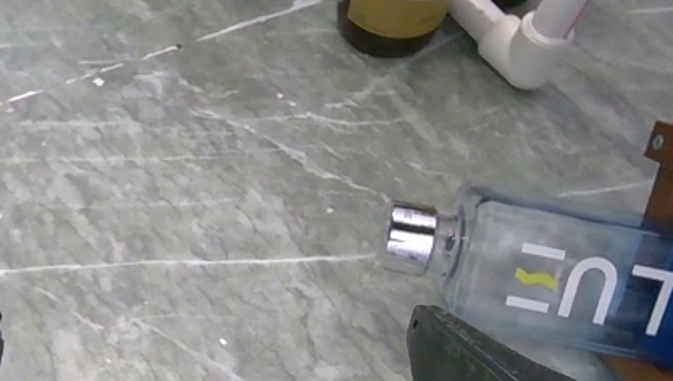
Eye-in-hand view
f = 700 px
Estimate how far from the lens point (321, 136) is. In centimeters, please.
Looks like 46.4 cm.

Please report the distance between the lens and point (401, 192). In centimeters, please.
Its depth is about 44.9 cm.

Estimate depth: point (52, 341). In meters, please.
0.355 m from the camera.

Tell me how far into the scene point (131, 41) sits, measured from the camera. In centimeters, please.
The camera is 48.4 cm from point (131, 41).

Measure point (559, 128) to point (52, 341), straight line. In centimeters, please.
It's about 35.3 cm.

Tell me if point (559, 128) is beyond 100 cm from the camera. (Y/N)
N

